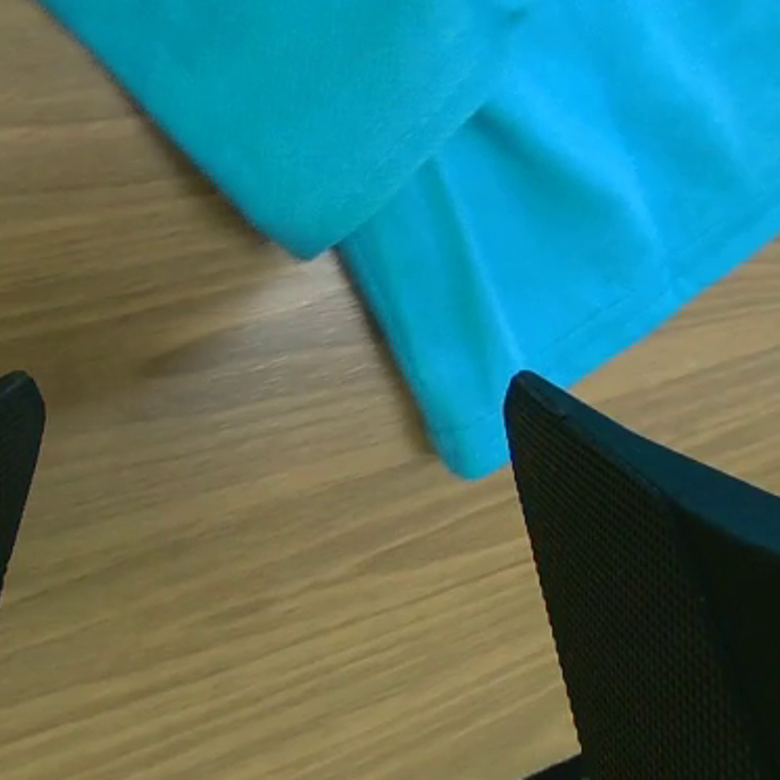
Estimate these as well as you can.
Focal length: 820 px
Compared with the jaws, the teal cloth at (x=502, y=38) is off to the right.
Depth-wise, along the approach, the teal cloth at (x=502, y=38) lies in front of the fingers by 0.08m.
